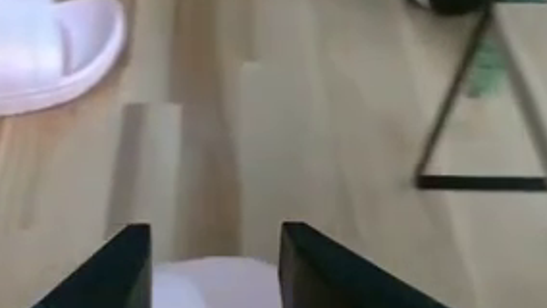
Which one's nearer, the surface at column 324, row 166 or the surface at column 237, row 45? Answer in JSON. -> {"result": "surface at column 324, row 166"}
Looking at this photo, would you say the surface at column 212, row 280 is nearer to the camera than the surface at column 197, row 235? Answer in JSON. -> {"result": true}
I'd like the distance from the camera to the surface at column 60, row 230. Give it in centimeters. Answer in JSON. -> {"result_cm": 38.6}
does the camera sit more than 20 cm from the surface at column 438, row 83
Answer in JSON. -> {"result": true}
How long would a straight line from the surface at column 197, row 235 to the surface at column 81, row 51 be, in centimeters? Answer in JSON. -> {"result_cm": 17.3}
